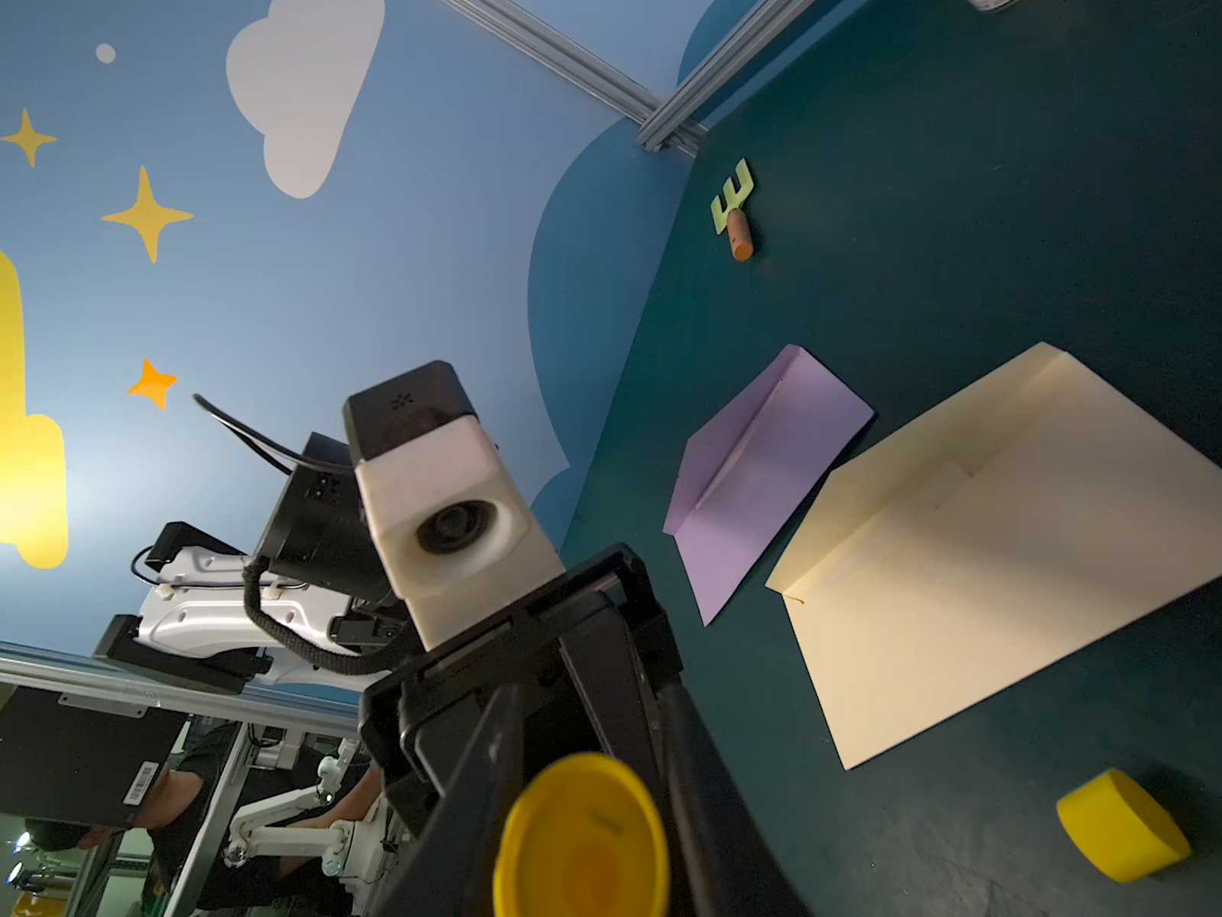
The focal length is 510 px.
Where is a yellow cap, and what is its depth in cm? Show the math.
Pixel: (583, 849)
Endpoints: (502, 835), (664, 835)
Size in pixels = 664 − 502 = 162 px
Physical size ≈ 2.3 cm
Depth = focal length × physical size ÷ size in pixels = 510 × 2.3 ÷ 162 = 7.2 cm
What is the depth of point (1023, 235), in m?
0.305
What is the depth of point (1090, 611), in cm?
22.5
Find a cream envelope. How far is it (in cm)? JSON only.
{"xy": [1031, 518], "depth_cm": 25.6}
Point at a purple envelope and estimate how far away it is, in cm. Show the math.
Pixel: (766, 447)
Endpoints: (681, 554), (826, 368)
Size in pixels = √((826 − 681)² + (554 − 368)²) = 236 px
Physical size ≈ 21.1 cm
Depth = focal length × physical size ÷ size in pixels = 510 × 21.1 ÷ 236 = 45.6 cm
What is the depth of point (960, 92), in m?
0.381
